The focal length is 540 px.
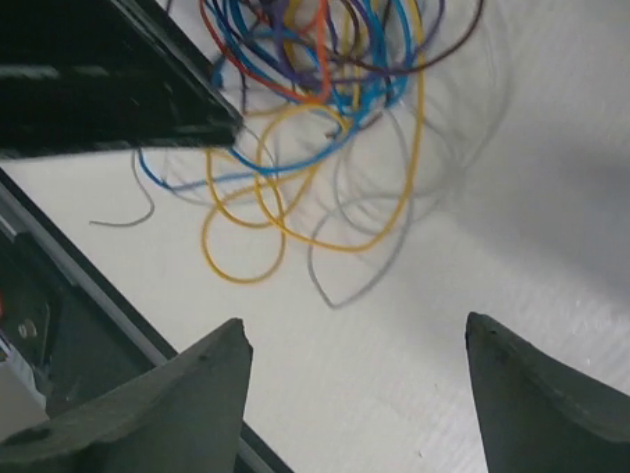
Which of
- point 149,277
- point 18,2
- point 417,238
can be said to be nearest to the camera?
point 18,2

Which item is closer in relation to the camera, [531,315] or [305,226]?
[531,315]

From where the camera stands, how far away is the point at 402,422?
0.747ft

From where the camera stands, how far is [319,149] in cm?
22.7

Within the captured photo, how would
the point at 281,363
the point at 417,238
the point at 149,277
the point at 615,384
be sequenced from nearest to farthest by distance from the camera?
the point at 615,384, the point at 417,238, the point at 281,363, the point at 149,277

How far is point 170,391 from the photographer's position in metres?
0.095

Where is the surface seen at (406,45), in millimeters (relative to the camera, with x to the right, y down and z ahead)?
(33, -67, 192)

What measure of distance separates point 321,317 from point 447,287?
66 mm

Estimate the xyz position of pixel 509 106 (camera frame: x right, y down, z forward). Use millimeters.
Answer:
(64, -42, 174)

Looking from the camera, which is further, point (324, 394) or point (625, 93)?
point (324, 394)

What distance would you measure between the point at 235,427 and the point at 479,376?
0.203 feet

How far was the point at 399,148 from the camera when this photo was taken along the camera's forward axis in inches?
7.99

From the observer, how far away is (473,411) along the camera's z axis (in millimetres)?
204

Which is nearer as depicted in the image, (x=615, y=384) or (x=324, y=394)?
(x=615, y=384)

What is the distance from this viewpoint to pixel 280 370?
27.0cm

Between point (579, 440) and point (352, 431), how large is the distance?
18.9 cm

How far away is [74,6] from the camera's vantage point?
149 millimetres

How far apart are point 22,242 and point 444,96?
1.113 ft

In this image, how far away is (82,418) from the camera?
0.279ft

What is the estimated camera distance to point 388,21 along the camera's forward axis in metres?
0.195

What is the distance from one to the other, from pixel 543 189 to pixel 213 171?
0.521ft

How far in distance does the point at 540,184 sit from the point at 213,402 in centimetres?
12.3

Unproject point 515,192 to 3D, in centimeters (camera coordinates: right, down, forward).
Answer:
(6.7, -1.5, 17.8)
